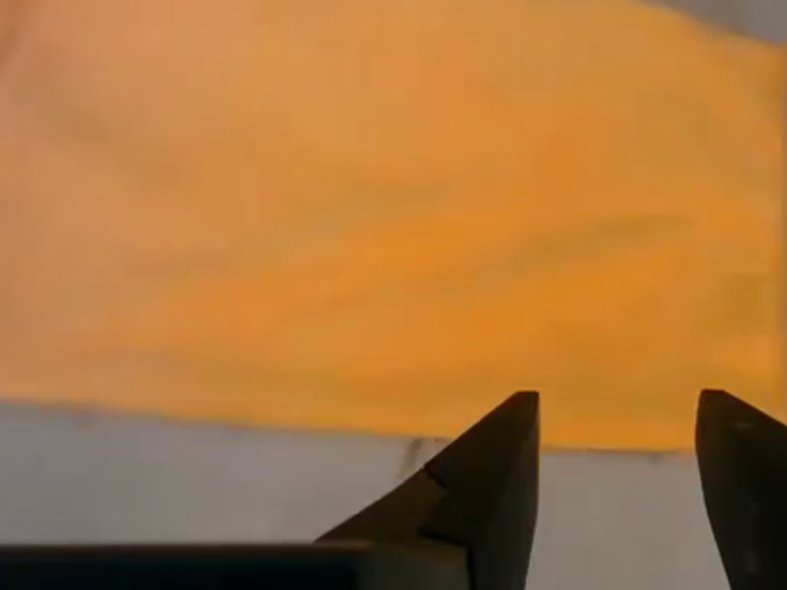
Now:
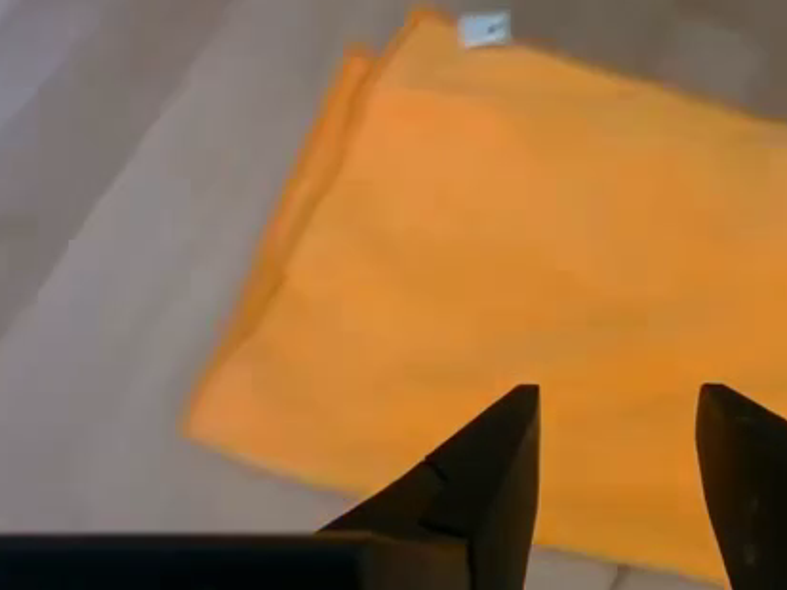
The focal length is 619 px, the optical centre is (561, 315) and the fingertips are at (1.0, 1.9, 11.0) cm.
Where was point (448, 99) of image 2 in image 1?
out of view
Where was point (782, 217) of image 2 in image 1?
[561, 77]
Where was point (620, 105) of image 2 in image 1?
out of view
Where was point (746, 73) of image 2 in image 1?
out of view
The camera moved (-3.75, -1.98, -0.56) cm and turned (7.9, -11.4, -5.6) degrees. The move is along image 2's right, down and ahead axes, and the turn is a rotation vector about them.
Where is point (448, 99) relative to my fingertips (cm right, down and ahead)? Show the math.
Match in image 1: out of view, so can't triangulate
Depth ≈ 27.0 cm
Right of the camera = (x − centre x) × depth ÷ focal length = (448 − 561) × 27.0 ÷ 619 = -4.9 cm
Down from the camera = (y − centre y) × depth ÷ focal length = (99 − 315) × 27.0 ÷ 619 = -9.4 cm
Offset = (right, down, depth) − fingertips = (-4.9, -9.4, 27.0) − (1.0, 1.9, 11.0) = (-5.9, -11.3, 16.0) cm
Would closing now pinch that exact spot? no
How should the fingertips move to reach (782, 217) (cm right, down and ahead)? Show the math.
Match in image 1: (561, 77)
Lens distortion: small
Corrected for the turn = (561, 77) rotated by (-7.9, 11.4, 5.6) degrees = (702, 174)
Disparity in x = 702 − 782 = -80 px
Pixels from centre = 702 − 561 = 141 px
Depth = (focal length × move right − pixels from centre × move ahead) ÷ disparity = (619 × (-3.75) − 141 × (-0.56)) ÷ (-80) = (-2321.25 − (-78.96)) ÷ (-80) = -2242.29 ÷ (-80) = 28.0 cm
Right of the camera = (x − centre x) × depth ÷ focal length = (782 − 561) × 28.0 ÷ 619 = 10.0 cm
Down from the camera = (y − centre y) × depth ÷ focal length = (217 − 315) × 28.0 ÷ 619 = -4.4 cm
Offset = (right, down, depth) − fingertips = (10.0, -4.4, 28.0) − (1.0, 1.9, 11.0) = (9.0, -6.3, 17.0) cm
Would closing now pinch that exact spot? no
